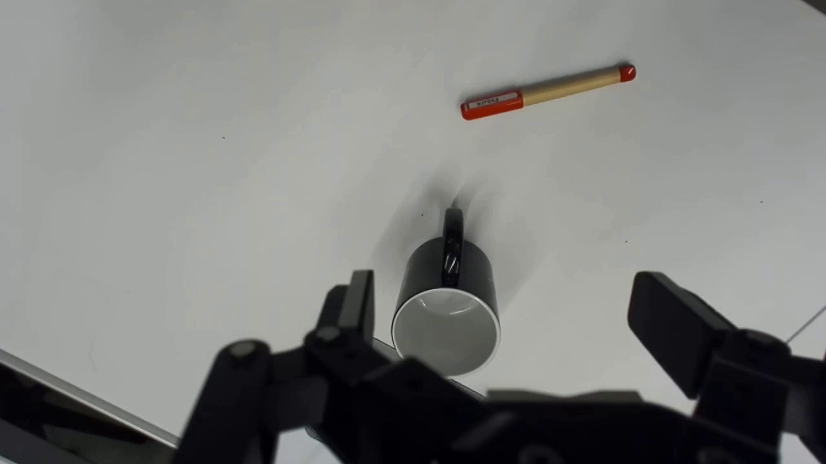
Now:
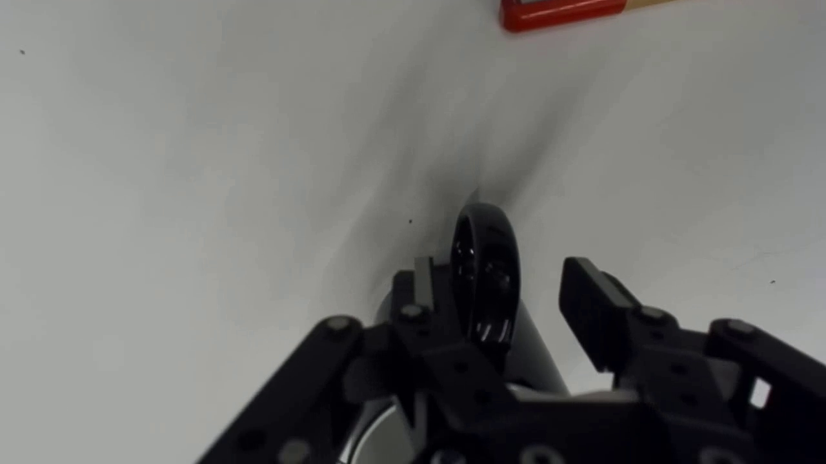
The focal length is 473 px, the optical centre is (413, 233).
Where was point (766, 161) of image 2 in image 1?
[610, 179]
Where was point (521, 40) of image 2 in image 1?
[473, 124]
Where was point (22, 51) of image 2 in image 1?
[222, 140]
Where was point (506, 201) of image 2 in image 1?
[471, 205]
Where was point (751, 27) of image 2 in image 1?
[593, 111]
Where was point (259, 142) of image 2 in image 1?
[341, 179]
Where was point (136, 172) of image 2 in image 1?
[279, 197]
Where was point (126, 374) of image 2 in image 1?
[275, 302]
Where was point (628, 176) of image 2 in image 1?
[536, 190]
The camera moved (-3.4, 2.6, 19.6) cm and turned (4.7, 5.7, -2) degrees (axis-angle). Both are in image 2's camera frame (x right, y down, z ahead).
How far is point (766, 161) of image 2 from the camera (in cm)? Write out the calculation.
Match in image 1: (610, 179)
Lens distortion: small
With the camera's turn undone = (610, 179) rotated by (-4.7, -5.7, 2) degrees = (557, 225)
Disparity in x = 557 - 766 = -209 px
Pixels from centre = 557 - 413 = 144 px
Depth = (focal length * move right - pixels from centre * move ahead) / disparity = (473 * (-3.4) - 144 * 19.6) / (-209) = (-1608.2 - 2822.4) / (-209) = -4430.6 / (-209) = 21.2 cm
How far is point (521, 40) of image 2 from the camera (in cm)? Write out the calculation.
Match in image 1: (473, 124)
Lens distortion: small
With the camera's turn undone = (473, 124) rotated by (-4.7, -5.7, 2) degrees = (428, 166)
Disparity in y = 166 - 40 = 126 px
Pixels from centre = 166 - 233 = -67 px
Depth = (focal length * move down - pixels from centre * move ahead) / disparity = (473 * 2.6 - (-67) * 19.6) / 126 = (1229.8 - (-1313.2)) / 126 = 2543 / 126 = 20.2 cm
